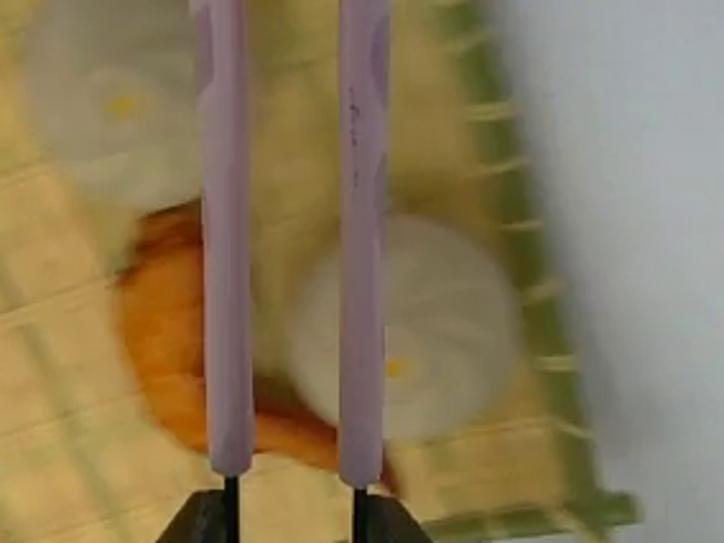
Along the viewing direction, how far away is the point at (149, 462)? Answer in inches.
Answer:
11.6 in.
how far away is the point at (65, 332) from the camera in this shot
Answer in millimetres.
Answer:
284 mm.
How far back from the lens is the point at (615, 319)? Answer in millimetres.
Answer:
283 mm.
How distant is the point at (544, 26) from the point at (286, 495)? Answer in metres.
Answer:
0.150 m.
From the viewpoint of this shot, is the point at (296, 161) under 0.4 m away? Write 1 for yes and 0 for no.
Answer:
1
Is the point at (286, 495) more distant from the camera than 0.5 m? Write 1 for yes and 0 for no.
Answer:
0
